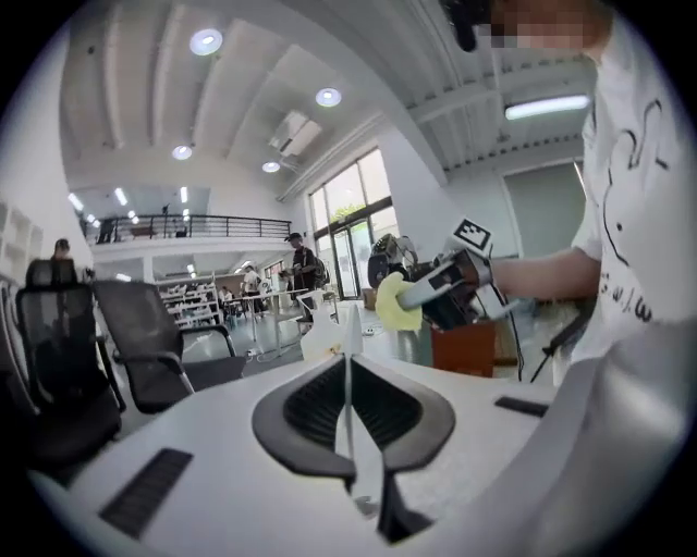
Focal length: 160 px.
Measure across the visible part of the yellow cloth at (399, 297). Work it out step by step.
Physical size ≈ 8.4 cm
Opposite edges: (399, 273), (399, 330)
Apparent size = 330 - 273 = 57 px
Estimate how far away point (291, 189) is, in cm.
567.5
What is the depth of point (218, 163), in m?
4.040
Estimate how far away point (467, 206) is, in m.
2.660
